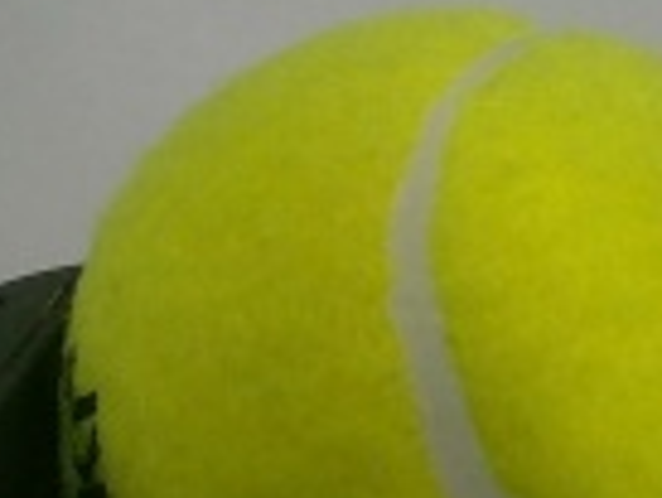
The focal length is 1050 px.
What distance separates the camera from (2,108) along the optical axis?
231mm

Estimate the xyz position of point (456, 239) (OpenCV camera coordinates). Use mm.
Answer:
(8, 0, 66)

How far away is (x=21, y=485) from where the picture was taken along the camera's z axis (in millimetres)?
82

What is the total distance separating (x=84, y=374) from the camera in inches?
3.14

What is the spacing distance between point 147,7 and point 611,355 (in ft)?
0.622

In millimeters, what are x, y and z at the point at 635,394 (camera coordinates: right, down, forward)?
(19, 9, 65)

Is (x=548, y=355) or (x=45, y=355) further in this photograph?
(x=45, y=355)

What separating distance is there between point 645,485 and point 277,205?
0.098ft

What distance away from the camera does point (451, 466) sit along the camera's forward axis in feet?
0.208

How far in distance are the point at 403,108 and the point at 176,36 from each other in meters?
0.168

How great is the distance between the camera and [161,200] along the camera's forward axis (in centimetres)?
7.8

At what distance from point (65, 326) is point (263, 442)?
3.3 centimetres

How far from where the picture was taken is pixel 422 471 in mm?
63

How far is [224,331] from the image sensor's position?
0.070 metres

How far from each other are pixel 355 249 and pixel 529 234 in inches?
0.44

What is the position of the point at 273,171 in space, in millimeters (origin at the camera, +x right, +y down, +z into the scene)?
(-4, -5, 73)

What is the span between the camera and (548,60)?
0.076 metres

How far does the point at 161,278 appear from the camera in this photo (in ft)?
0.245
